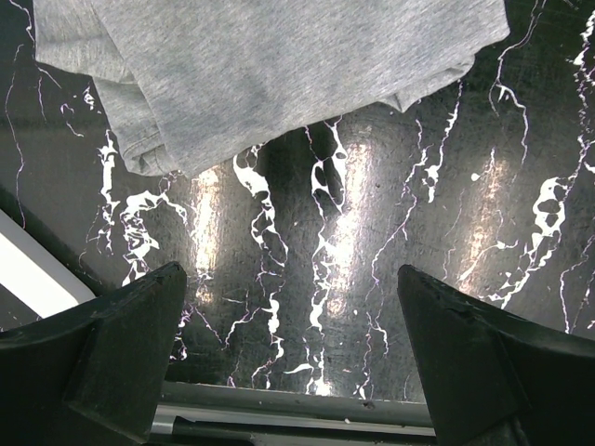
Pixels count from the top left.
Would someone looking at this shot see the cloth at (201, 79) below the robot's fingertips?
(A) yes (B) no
(B)
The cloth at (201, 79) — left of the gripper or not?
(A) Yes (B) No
(A)
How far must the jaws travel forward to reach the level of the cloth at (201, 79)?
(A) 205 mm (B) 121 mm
(B)
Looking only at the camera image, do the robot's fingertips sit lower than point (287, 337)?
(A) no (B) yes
(A)
